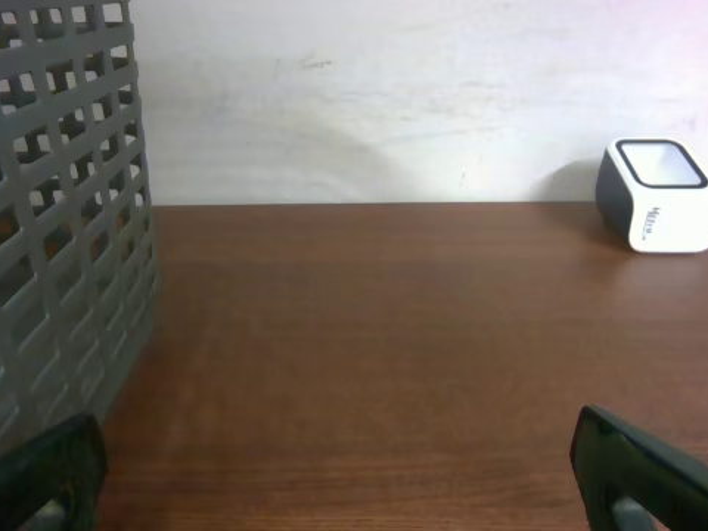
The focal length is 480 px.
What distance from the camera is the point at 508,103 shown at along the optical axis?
571mm

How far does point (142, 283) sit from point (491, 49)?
44.9 cm

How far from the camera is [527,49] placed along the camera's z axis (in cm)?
54.2

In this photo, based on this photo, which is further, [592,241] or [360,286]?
[592,241]

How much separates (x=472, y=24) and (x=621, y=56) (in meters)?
0.175

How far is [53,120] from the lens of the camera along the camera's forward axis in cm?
21.5

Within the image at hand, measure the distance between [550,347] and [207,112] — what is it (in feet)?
1.511

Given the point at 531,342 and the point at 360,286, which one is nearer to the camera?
the point at 531,342

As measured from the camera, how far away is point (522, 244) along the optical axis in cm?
52.9

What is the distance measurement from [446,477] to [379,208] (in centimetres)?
38.7

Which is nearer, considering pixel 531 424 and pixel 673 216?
pixel 531 424

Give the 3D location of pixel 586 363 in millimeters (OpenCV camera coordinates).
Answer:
(174, 74, 362)

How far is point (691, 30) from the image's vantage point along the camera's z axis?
0.532 meters

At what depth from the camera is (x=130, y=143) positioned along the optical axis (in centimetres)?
31.3

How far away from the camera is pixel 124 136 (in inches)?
12.51

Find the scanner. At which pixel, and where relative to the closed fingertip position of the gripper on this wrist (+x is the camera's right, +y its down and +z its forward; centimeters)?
(660, 195), offset (31.1, -10.4, 39.0)

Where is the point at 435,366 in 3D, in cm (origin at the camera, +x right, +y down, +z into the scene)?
(6.1, 7.6, 36.1)

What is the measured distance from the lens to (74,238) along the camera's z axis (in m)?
0.239
